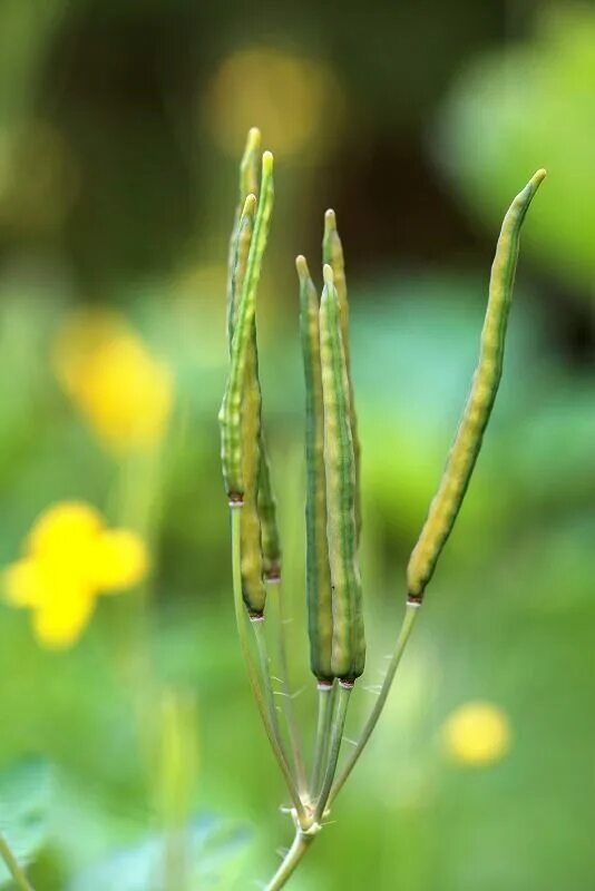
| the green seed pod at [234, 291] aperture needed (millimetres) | 2 |
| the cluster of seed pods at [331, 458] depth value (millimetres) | 179 |
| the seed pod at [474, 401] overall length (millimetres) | 40 |
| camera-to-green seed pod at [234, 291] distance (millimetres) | 184 |
